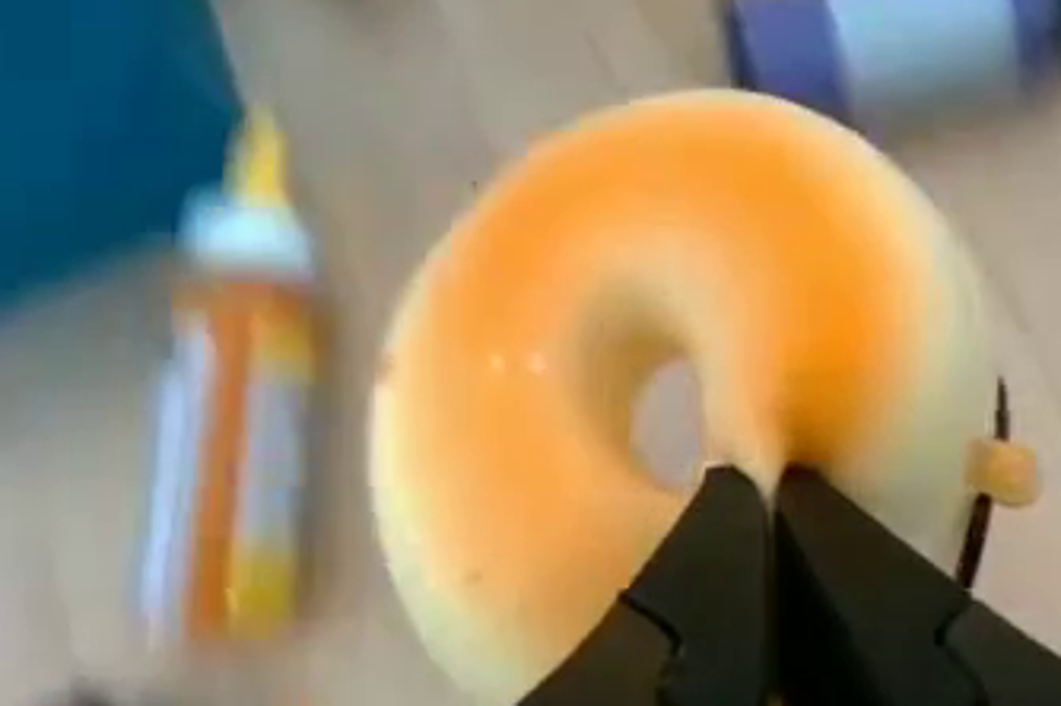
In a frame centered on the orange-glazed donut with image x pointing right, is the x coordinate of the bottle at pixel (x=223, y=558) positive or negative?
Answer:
Negative
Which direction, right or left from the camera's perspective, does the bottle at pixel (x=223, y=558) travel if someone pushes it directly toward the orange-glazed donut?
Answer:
Right
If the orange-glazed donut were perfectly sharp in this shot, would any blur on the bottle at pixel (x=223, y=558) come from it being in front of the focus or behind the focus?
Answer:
Behind the focus
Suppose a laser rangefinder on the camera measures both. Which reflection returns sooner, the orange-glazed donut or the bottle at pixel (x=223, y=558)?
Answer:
The orange-glazed donut
